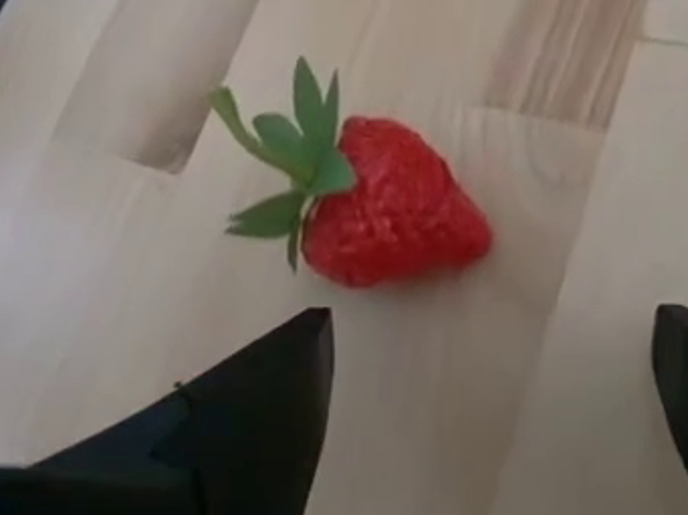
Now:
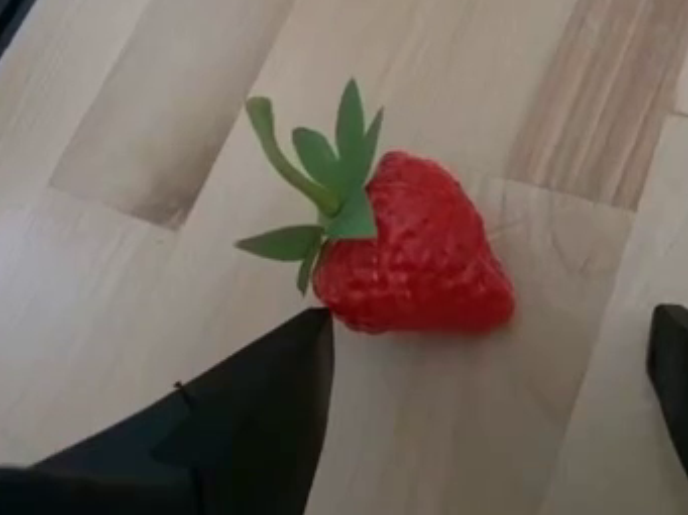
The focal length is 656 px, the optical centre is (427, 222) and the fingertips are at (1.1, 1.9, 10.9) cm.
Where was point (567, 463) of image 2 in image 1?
[544, 383]
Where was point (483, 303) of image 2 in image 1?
[462, 236]
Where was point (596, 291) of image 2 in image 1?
[571, 202]
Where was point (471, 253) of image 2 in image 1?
[443, 193]
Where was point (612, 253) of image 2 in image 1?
[586, 168]
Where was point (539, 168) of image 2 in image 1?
[517, 93]
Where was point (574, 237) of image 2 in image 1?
[550, 155]
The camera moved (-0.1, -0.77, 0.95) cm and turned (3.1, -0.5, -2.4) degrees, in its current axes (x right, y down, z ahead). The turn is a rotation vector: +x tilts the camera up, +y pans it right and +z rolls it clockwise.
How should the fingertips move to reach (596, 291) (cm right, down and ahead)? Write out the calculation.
Match in image 1: (571, 202)
Lens distortion: small
Without the rotation = (571, 202) rotated by (-3.1, 0.5, 2.4) degrees = (577, 244)
Parallax in y = 244 - 291 = -47 px
Pixels from centre = 244 - 222 = 22 px
Depth = (focal length × move down - pixels from centre × move ahead) / parallax = (656 × (-0.77) - 22 × 0.95) / (-47) = (-505.12 - 20.9) / (-47) = -526.02 / (-47) = 11.2 cm
Right of the camera = (x - centre x) × depth / focal length = (596 - 427) × 11.2 / 656 = 2.9 cm
Down from the camera = (y - centre y) × depth / focal length = (291 - 222) × 11.2 / 656 = 1.2 cm
From the fingertips = (right, down, depth) - fingertips = (2.9, 1.2, 11.2) - (1.1, 1.9, 10.9) = (1.8, -0.7, 0.3) cm
Is that point where the fingertips would close? maybe
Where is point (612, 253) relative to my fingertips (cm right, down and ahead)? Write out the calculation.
Match in image 1: (586, 168)
Lens distortion: small
Without the rotation = (586, 168) rotated by (-3.1, 0.5, 2.4) degrees = (593, 210)
Parallax in y = 210 - 253 = -43 px
Pixels from centre = 210 - 222 = -12 px
Depth = (focal length × move down - pixels from centre × move ahead) / parallax = (656 × (-0.77) - (-12) × 0.95) / (-43) = (-505.12 - (-11.4)) / (-43) = -493.72 / (-43) = 11.5 cm
Right of the camera = (x - centre x) × depth / focal length = (612 - 427) × 11.5 / 656 = 3.2 cm
Down from the camera = (y - centre y) × depth / focal length = (253 - 222) × 11.5 / 656 = 0.5 cm
From the fingertips = (right, down, depth) - fingertips = (3.2, 0.5, 11.5) - (1.1, 1.9, 10.9) = (2.1, -1.4, 0.6) cm
Is that point where the fingertips would close? maybe
